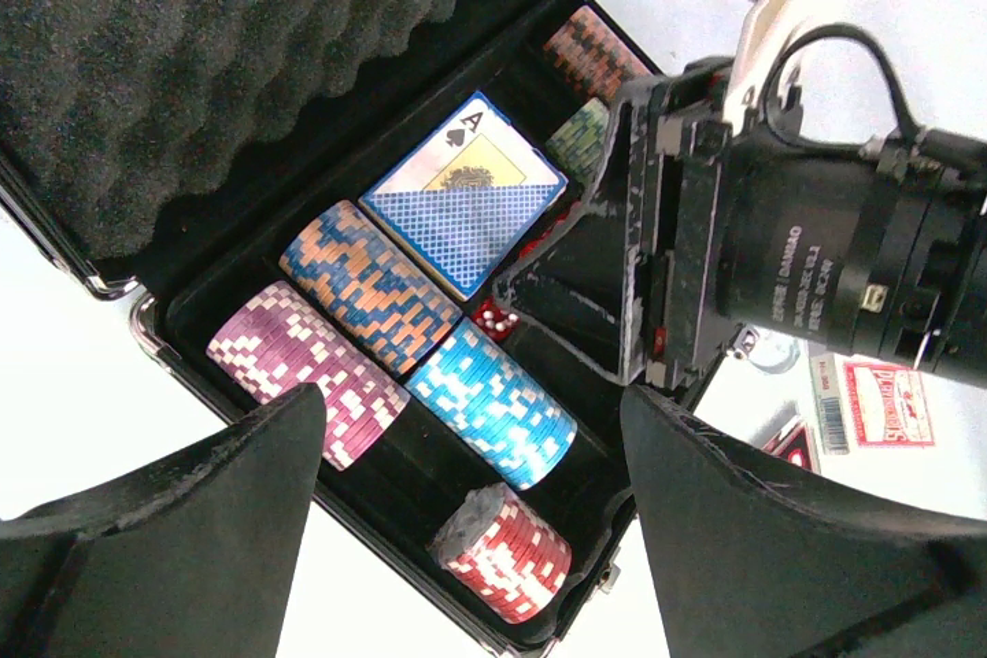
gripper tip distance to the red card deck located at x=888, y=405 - 35.7 cm
